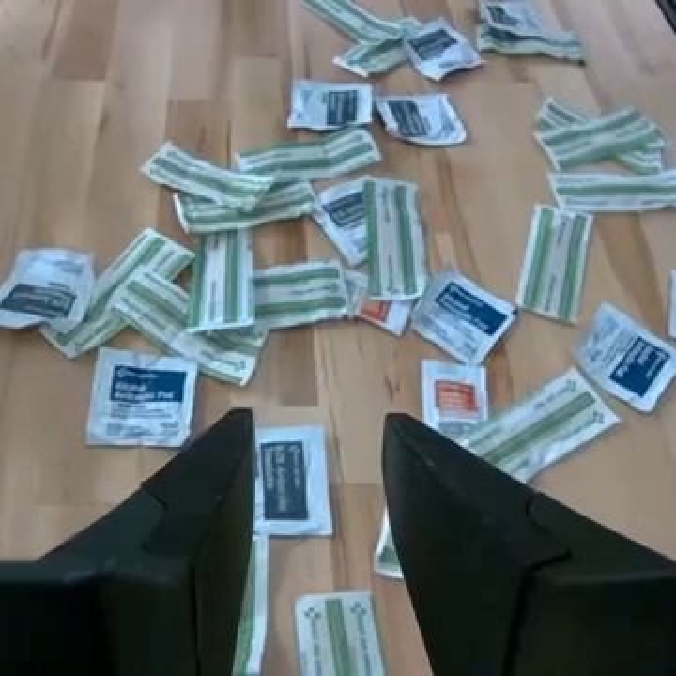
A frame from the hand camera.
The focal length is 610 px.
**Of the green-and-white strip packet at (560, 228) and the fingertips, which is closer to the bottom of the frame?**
the fingertips

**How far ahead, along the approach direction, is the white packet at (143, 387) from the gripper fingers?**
approx. 178 mm

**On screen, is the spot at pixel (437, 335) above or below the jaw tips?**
above

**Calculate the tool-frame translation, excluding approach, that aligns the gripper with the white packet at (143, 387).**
75 mm to the left / 68 mm down

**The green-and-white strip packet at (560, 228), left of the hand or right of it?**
right

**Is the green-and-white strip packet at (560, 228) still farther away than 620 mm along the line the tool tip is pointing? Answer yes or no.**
no

